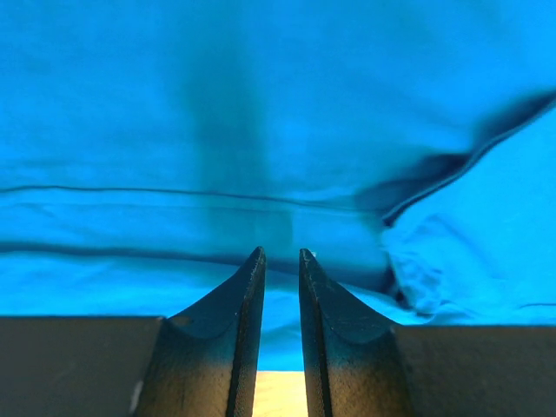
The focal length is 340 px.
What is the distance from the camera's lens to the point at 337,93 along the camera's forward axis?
124mm

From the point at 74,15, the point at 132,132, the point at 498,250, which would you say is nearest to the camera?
the point at 74,15

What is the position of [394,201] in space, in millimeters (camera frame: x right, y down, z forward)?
(51, -5, 155)

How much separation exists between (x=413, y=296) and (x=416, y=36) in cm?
11.4

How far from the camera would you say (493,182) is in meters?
0.149

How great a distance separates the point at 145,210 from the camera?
0.140 meters

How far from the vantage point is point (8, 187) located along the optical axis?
0.126m

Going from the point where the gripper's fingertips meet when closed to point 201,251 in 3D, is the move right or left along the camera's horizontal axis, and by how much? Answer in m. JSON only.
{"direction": "left", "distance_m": 0.036}

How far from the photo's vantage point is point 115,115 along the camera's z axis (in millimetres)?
118

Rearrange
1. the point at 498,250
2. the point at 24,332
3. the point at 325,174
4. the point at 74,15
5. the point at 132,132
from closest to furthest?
the point at 24,332 < the point at 74,15 < the point at 132,132 < the point at 325,174 < the point at 498,250

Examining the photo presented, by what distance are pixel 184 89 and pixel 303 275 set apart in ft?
0.252

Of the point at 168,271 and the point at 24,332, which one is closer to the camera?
the point at 24,332

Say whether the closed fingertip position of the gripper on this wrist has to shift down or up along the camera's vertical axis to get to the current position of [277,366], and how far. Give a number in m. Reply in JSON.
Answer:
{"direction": "down", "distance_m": 0.072}

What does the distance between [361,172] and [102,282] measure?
127 millimetres

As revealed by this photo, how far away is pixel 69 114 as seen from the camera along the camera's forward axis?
0.116 m

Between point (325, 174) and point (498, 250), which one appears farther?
point (498, 250)

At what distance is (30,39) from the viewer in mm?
103

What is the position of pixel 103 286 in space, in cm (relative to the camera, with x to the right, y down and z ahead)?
(-8.4, 3.5, 15.6)

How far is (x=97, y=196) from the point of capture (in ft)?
0.439

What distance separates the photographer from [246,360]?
0.243 feet

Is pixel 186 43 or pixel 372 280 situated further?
pixel 372 280

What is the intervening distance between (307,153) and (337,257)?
2.33 inches

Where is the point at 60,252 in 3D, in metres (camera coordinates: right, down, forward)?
(-0.095, 0.018, 0.143)

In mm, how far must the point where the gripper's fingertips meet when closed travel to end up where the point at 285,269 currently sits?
21

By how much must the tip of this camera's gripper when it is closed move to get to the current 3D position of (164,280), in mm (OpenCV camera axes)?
(-54, 12, 8)

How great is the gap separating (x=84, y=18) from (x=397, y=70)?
10.5 cm

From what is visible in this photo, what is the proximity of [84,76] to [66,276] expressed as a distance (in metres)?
0.088
